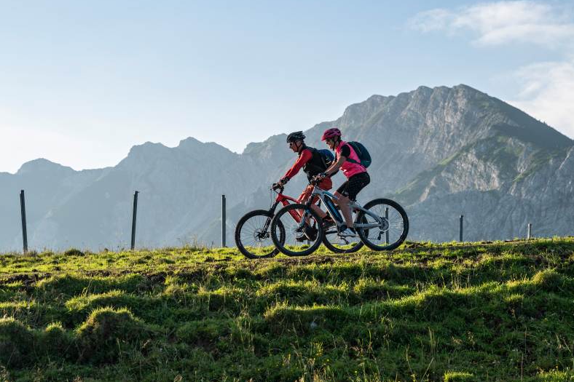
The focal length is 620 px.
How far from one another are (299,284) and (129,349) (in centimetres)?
360

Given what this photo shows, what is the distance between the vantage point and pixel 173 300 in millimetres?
12347

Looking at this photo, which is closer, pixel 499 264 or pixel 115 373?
pixel 115 373

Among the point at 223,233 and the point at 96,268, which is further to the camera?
the point at 223,233

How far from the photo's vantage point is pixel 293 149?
1528 centimetres

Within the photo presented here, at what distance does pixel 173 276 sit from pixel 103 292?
1482 mm

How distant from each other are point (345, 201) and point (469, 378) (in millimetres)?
6477

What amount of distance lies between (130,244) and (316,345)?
17611mm

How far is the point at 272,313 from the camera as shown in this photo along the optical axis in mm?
11271

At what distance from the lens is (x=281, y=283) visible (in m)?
12.6

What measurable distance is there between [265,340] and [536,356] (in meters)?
4.43

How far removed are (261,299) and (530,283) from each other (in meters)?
5.28

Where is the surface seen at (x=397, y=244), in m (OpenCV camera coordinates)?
(2.81, 1.36, 15.75)

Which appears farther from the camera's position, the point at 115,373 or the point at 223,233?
the point at 223,233

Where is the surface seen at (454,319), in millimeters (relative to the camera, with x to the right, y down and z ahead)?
(3021, 2330, 11148)

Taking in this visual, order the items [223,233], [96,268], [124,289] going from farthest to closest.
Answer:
[223,233] > [96,268] > [124,289]

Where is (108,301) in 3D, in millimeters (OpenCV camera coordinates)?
(-3350, 2085, 12035)

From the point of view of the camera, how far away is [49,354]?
10.4 metres

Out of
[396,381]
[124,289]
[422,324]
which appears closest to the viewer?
[396,381]

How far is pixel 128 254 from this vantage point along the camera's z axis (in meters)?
20.0

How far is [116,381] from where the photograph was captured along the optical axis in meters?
9.53

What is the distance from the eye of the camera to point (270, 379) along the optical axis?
9.50 m

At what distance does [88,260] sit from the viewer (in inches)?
735
